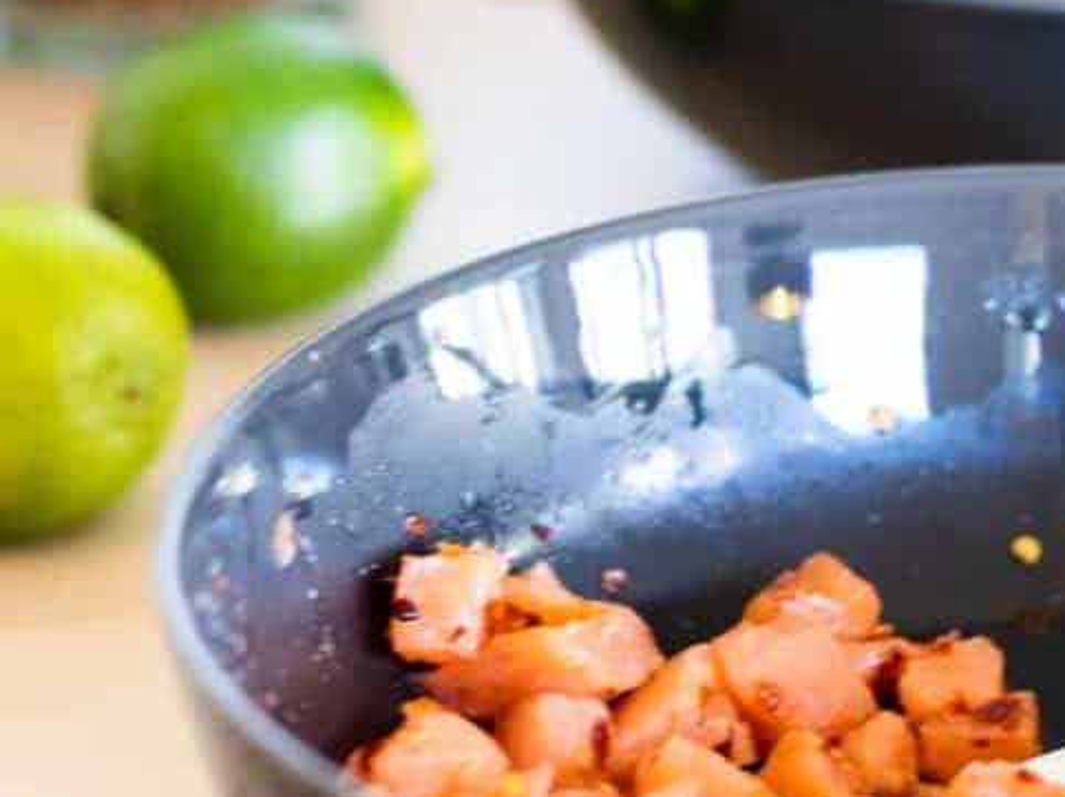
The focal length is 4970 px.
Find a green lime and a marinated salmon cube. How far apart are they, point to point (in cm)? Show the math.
Green lime: pixel (257, 162), depth ≈ 81.9 cm
Marinated salmon cube: pixel (553, 663), depth ≈ 66.0 cm
Gap in the image plane ≈ 9.2 cm
Depth gap = 81.9 - 66.0 = 15.9 cm
Distance = √(gap in the image plane² + depth gap²) = √(9.2² + 15.9²) = 18.4 cm
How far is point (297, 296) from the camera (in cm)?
83.6
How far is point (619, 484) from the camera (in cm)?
69.5
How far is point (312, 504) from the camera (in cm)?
65.1
